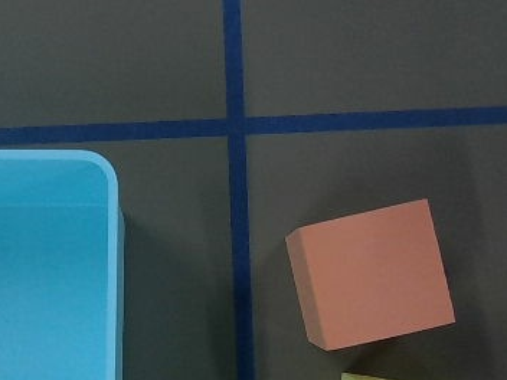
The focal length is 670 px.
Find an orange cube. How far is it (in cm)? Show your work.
Position in the image: (370, 275)
Endpoints: (355, 214), (383, 337)
Size in the image = sqrt((383 - 355)^2 + (337 - 214)^2) = 126 px
Physical size: about 6.1 cm
Distance from the camera = focal length * physical size / size in the image = 670 * 6.1 / 126 = 32.4 cm
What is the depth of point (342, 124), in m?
0.380
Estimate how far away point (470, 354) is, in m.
0.375
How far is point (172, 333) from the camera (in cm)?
38.1
